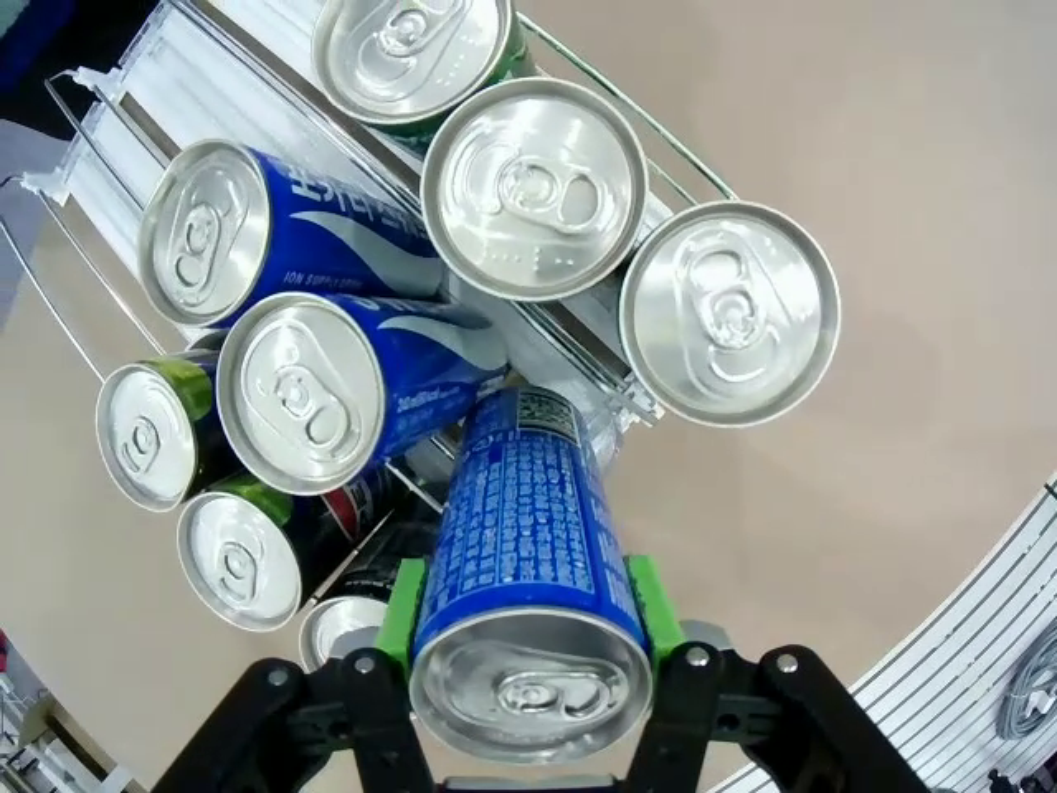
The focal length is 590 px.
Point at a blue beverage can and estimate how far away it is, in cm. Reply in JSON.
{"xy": [530, 664], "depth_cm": 10.3}
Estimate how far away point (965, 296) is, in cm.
24.7
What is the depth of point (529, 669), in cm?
10.4
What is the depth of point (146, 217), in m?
0.136
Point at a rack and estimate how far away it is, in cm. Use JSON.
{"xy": [578, 326], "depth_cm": 26.7}
